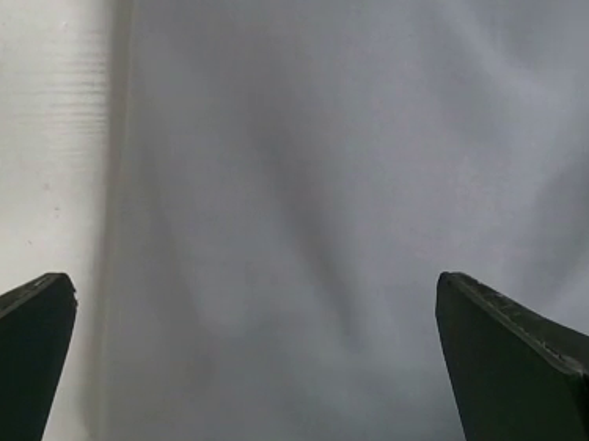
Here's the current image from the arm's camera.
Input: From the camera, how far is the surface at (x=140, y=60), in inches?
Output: 9.5
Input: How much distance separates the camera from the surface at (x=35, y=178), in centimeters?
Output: 25.7
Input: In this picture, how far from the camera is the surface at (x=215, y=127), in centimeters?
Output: 23.8
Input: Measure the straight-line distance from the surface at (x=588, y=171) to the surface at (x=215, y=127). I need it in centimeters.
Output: 15.2
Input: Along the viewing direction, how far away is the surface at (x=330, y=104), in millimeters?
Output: 231
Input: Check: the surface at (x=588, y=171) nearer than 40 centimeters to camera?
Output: Yep.
